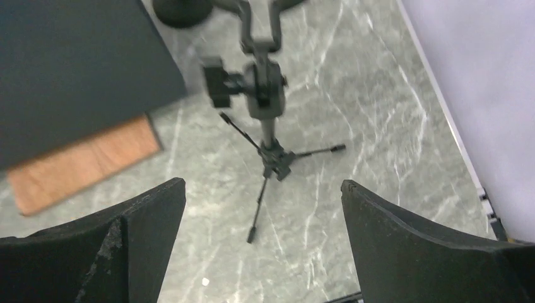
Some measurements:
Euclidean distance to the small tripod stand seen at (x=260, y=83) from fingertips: 2 in
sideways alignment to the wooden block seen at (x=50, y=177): 13 in to the left
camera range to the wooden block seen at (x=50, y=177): 16 in
